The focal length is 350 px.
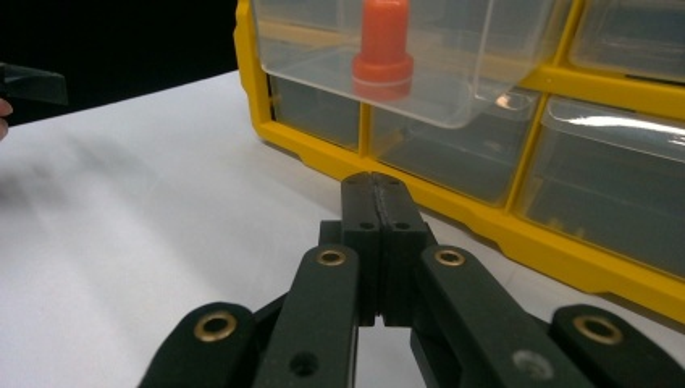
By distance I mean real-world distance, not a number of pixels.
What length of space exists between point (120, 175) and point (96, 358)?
19.1 centimetres

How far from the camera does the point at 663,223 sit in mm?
176

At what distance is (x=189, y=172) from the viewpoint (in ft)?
1.068

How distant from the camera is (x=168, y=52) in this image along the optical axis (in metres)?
0.831

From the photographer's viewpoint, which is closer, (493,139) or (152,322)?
(152,322)

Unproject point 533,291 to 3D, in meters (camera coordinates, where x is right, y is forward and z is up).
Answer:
(0.116, 0.210, -0.059)

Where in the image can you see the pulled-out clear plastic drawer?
[420,73]

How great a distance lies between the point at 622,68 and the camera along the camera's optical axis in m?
0.163

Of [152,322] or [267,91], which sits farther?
[267,91]

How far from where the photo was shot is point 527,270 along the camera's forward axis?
22.4cm

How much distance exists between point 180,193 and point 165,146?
9.9 cm

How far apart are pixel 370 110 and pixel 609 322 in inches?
9.03

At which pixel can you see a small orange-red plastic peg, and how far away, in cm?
[382,44], 13.9 cm

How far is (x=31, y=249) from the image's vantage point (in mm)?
239

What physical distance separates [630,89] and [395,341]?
16.5 cm

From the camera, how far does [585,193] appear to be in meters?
0.193

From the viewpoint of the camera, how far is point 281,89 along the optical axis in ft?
1.071

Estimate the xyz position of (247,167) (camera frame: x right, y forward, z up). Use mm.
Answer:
(-89, 333, 25)

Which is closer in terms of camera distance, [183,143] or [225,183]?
[225,183]
